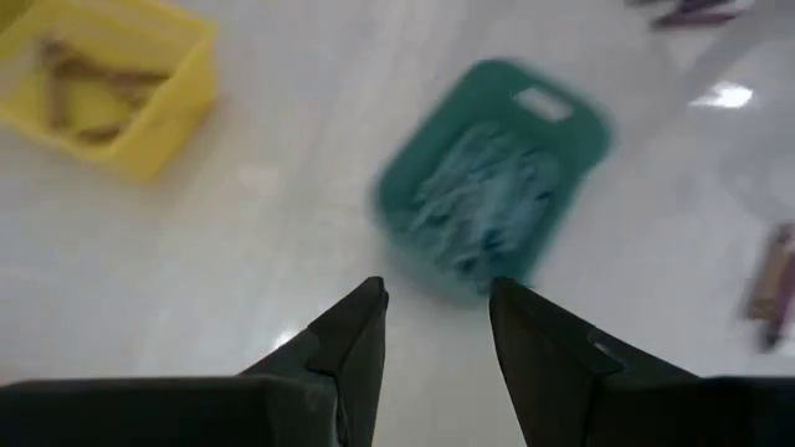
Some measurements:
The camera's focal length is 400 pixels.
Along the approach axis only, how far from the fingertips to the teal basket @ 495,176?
Roughly 19.0 centimetres.
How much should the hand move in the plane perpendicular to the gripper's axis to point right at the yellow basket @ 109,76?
Left 23.3 centimetres, up 6.0 centimetres.
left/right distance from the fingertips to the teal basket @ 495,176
Right 5.7 centimetres.
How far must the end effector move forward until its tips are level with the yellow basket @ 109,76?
Roughly 22.8 centimetres.
